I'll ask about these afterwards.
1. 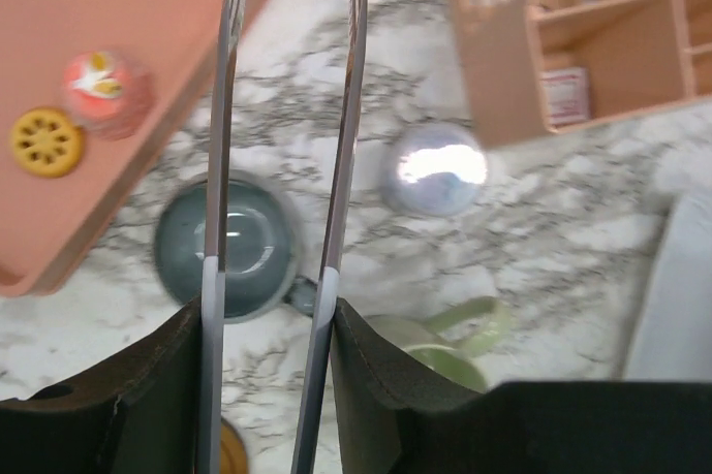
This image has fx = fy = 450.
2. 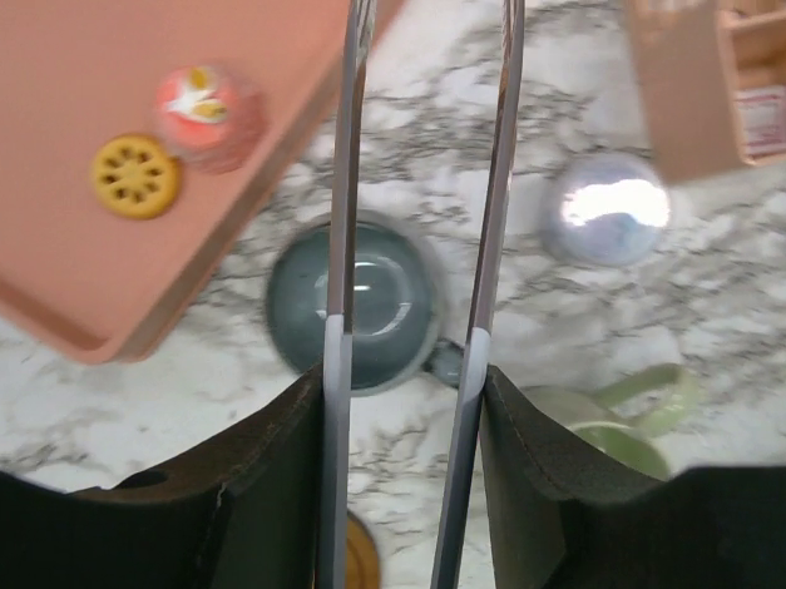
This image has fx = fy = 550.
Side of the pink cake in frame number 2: left.
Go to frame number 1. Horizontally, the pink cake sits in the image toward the left.
